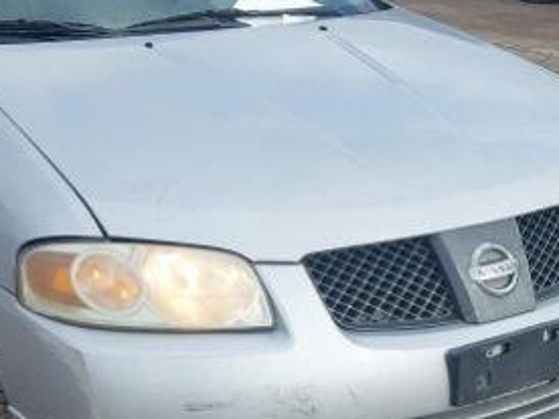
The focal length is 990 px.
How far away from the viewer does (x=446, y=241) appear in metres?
2.09

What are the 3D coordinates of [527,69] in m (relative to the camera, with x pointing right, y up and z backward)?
(0.74, 0.42, -3.03)

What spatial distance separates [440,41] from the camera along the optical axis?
3.21 meters

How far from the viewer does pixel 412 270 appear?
207 cm

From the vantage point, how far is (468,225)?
212 centimetres

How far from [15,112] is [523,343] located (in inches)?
50.3

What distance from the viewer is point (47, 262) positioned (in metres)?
2.00

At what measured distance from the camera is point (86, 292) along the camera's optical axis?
77.7 inches

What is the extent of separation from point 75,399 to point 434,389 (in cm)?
72

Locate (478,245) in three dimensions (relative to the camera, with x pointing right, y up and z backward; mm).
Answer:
(416, -76, -2117)

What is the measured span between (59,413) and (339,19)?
5.85 feet

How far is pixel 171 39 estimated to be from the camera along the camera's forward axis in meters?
2.93

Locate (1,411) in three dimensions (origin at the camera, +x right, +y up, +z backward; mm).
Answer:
(-672, -489, -2363)

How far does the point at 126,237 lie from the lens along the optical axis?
199 cm

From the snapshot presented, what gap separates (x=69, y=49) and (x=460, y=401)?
148cm

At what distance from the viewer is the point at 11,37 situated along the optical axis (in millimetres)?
2832
